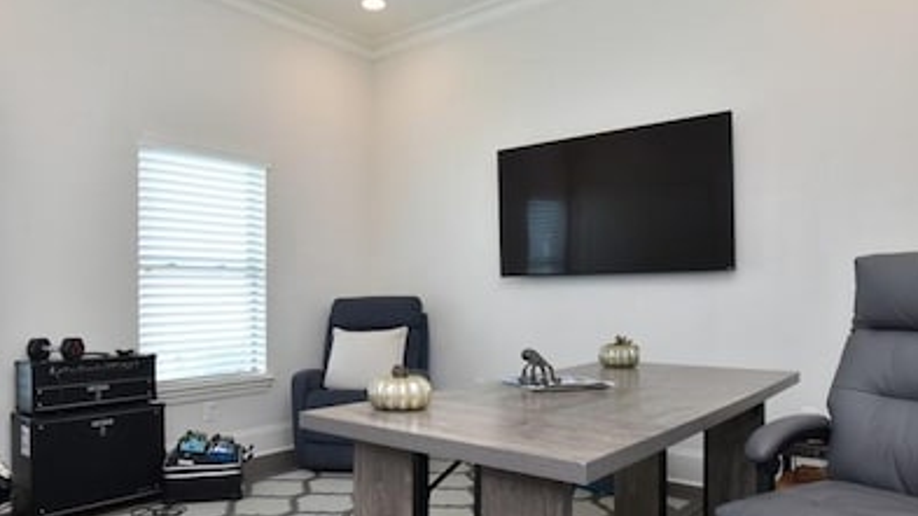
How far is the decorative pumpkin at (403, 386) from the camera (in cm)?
184.2
